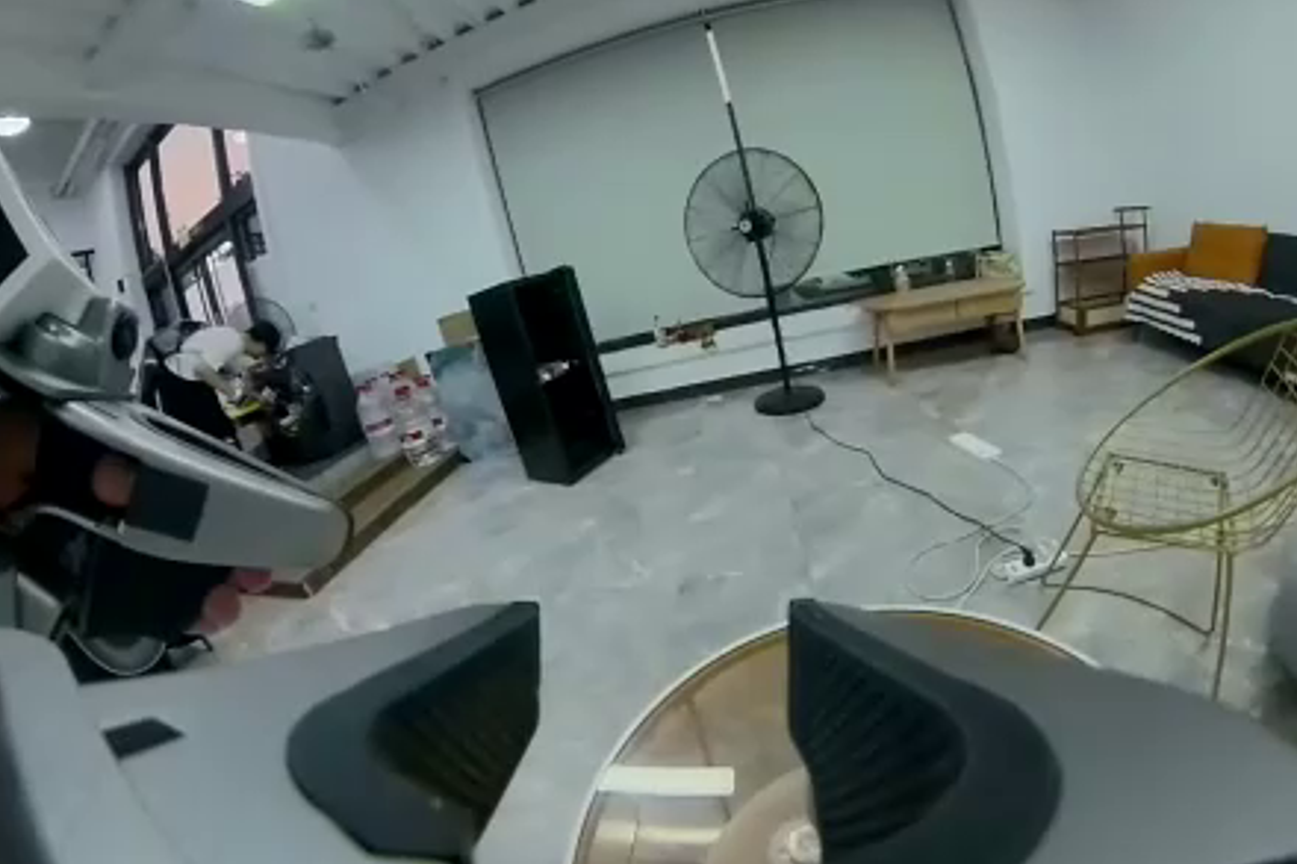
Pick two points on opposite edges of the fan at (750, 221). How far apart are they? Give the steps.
Actual size ≈ 72.4 cm
Edge pixels: (685, 222), (820, 220)
Size in the image = sqrt((820 - 685)^2 + (222 - 220)^2) = 135 px
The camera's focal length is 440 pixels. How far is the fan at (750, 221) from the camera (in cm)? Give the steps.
Depth = focal length * actual size / size in the image = 440 * 72.4 / 135 = 236.0 cm
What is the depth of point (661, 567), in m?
1.439
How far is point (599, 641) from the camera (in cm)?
117.2
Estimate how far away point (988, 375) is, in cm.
216.9
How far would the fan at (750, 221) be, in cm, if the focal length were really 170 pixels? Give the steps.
Depth = focal length * actual size / size in the image = 170 * 72.4 / 135 = 91.2 cm
